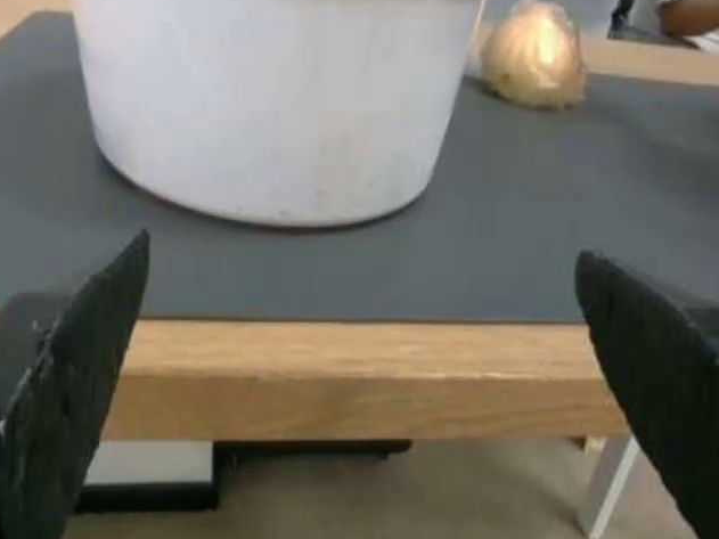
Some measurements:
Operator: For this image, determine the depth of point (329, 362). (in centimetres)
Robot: 21
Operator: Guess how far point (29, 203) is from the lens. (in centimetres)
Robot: 25
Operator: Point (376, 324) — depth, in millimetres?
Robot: 233
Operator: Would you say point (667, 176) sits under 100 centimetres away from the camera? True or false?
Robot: true
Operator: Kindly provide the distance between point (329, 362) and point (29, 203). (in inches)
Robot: 6
